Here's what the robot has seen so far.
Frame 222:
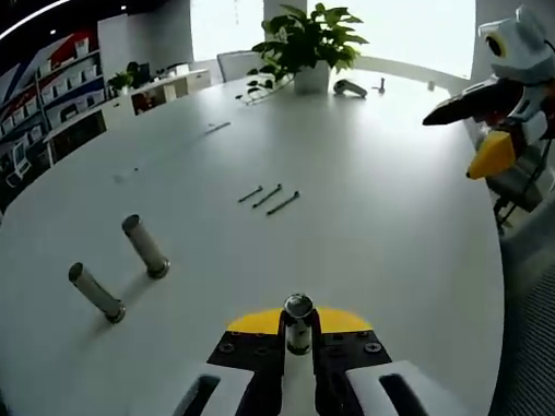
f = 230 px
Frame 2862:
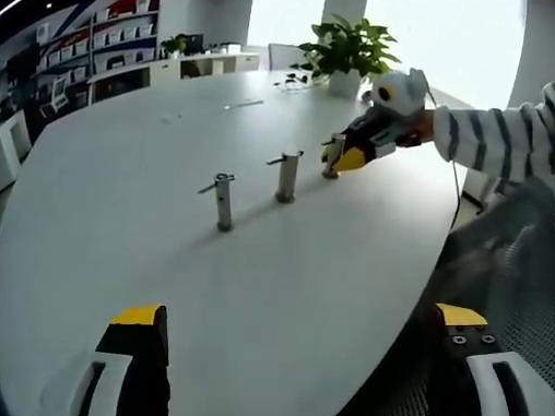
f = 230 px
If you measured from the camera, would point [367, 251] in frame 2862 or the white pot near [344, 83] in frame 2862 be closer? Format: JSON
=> {"estimate": "point [367, 251] in frame 2862"}
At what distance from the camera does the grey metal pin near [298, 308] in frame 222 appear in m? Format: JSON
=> {"estimate_m": 0.1}
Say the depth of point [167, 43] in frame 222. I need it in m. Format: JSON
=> {"estimate_m": 3.5}
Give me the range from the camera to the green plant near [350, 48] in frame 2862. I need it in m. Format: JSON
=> {"estimate_m": 0.7}
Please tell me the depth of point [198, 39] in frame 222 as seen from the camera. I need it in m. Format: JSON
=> {"estimate_m": 3.1}
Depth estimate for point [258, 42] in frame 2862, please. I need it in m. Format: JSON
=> {"estimate_m": 3.3}
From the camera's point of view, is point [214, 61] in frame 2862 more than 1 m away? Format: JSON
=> {"estimate": true}
